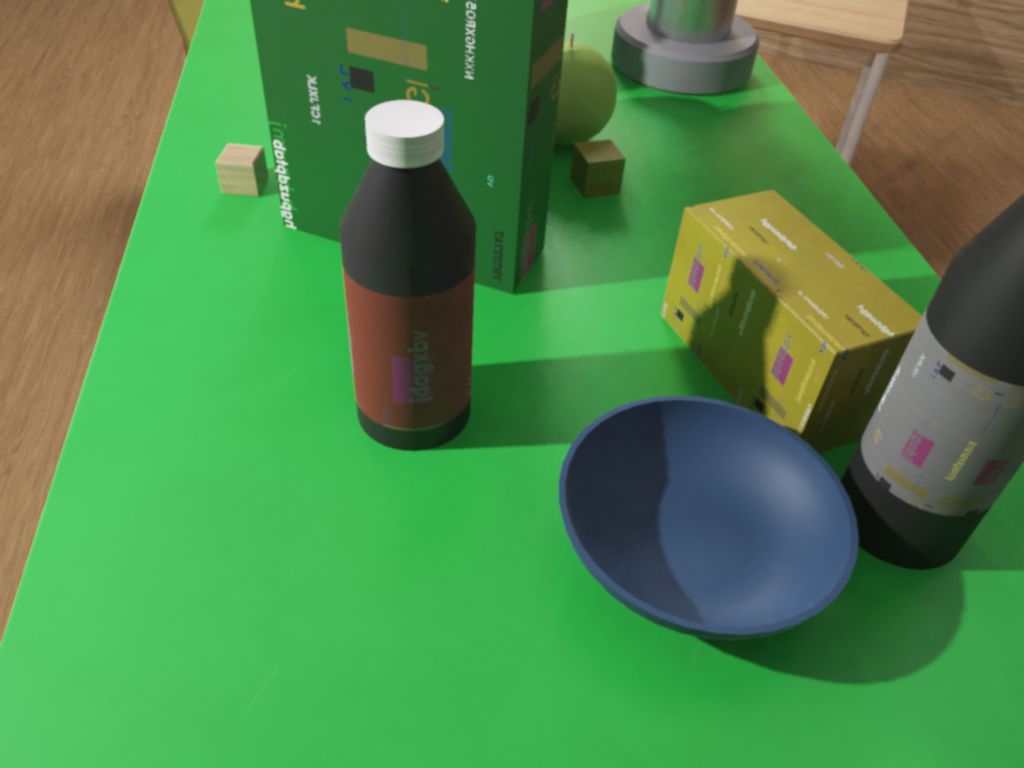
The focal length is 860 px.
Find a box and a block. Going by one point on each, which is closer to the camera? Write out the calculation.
Box: at (785, 317), depth ≈ 40.5 cm
Block: at (242, 170), depth ≈ 56.6 cm
Comparison: 40.5 < 56.6
Answer: box
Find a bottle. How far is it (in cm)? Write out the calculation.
Position in the image: (409, 284)
Opposite edges: (343, 276), (474, 276)
Apparent size = 474 - 343 = 131 px
Real size ≈ 5.6 cm
Depth = focal length * real size / apparent size = 860 * 5.6 / 131 = 36.8 cm
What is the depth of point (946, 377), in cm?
32.6
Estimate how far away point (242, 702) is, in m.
0.33
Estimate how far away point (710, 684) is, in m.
0.34
